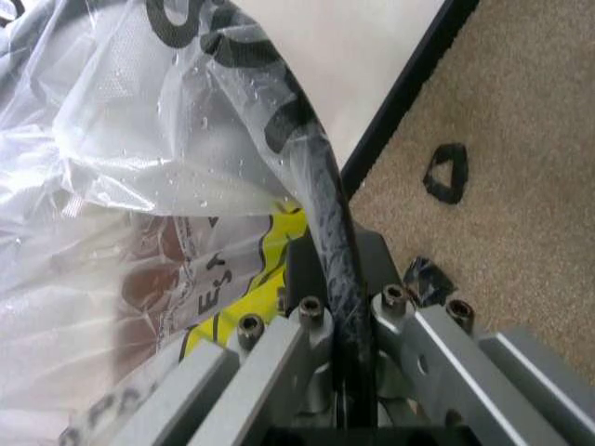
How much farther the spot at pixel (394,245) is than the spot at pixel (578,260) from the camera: 6 in.
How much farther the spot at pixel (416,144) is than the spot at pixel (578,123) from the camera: 6 in.
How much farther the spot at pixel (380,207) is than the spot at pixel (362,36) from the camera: 4 in.
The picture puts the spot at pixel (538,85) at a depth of 14 in.
